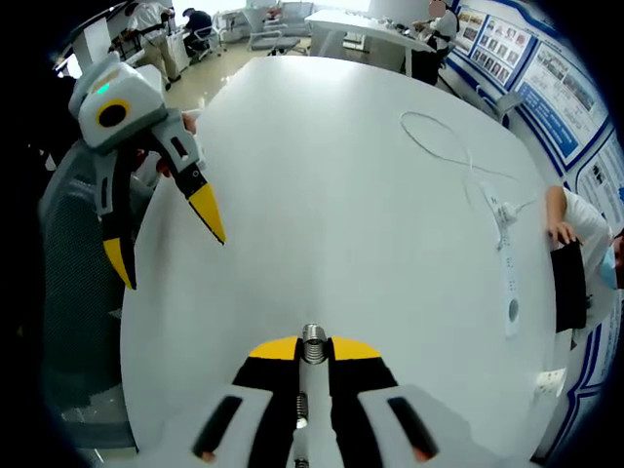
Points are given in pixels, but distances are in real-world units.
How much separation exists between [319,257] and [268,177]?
124 millimetres

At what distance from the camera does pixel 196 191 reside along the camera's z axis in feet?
0.46

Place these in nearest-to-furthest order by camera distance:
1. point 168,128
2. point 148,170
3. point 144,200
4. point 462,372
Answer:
point 168,128
point 462,372
point 144,200
point 148,170

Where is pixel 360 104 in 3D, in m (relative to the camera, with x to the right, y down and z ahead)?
(0.090, -0.273, 0.340)

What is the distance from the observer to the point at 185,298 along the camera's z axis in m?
0.19

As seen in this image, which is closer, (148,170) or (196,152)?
(196,152)

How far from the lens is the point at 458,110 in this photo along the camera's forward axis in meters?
0.42

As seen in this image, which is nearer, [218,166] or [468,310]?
[468,310]

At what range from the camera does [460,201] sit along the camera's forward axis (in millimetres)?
273

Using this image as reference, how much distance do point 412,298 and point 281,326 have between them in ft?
0.49

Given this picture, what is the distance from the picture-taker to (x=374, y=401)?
0.161ft

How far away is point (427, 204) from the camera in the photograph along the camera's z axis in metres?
0.26

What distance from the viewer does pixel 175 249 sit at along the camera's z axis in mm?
209

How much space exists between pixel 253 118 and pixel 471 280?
0.43 meters

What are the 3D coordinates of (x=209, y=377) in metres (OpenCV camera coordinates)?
(-0.114, 0.147, 0.162)

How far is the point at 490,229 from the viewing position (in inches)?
10.32

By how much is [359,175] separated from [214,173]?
0.20 m

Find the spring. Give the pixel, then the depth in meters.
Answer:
[312, 341], 0.110 meters
